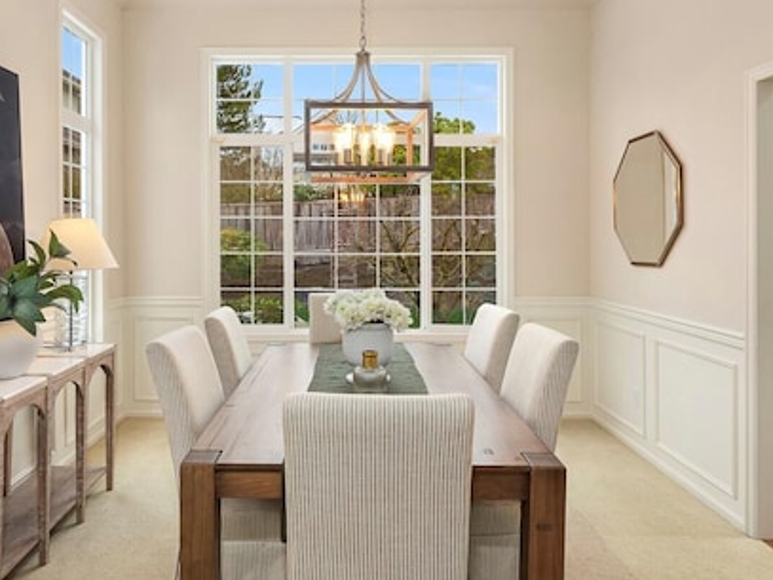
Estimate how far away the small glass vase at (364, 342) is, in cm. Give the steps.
Endpoints: (340, 342), (394, 342)
True size: about 21.6 cm
Apparent size = 394 - 340 = 54 px
Focal length: about 710 px
Distance = focal length * true size / apparent size = 710 * 21.6 / 54 = 284.0 cm
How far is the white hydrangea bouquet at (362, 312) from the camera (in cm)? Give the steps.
Endpoints: (324, 309), (410, 310)
True size: about 34.4 cm
Apparent size = sqrt((410 - 324)^2 + (310 - 309)^2) = 86 px
Distance = focal length * true size / apparent size = 710 * 34.4 / 86 = 284.0 cm
